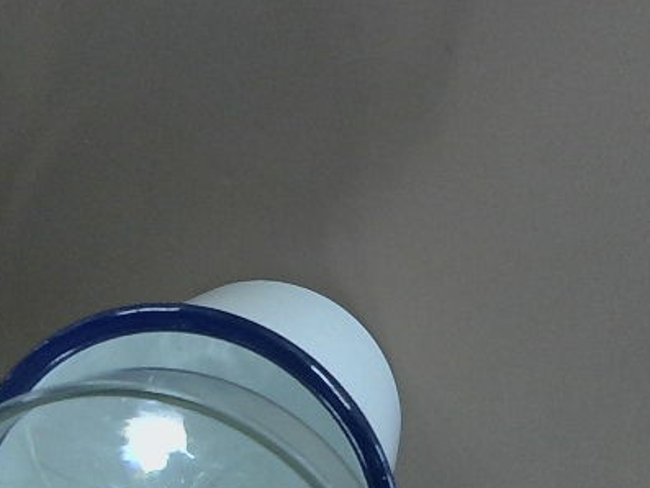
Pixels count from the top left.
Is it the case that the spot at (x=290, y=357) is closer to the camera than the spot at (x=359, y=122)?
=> yes
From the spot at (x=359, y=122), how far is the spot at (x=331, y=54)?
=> 2.5 centimetres
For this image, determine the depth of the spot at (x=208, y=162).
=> 27.8 centimetres
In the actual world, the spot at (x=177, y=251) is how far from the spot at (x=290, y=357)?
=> 11.8 centimetres
